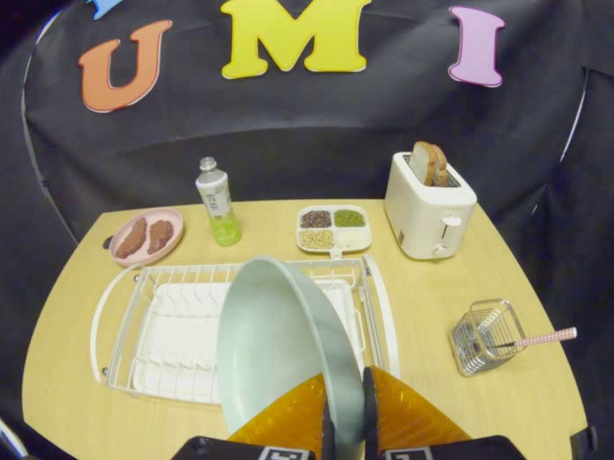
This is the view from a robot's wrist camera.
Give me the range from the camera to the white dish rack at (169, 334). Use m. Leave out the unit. 0.442
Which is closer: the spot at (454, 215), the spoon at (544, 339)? spoon at (544, 339)
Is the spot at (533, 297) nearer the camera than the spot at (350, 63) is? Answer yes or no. yes
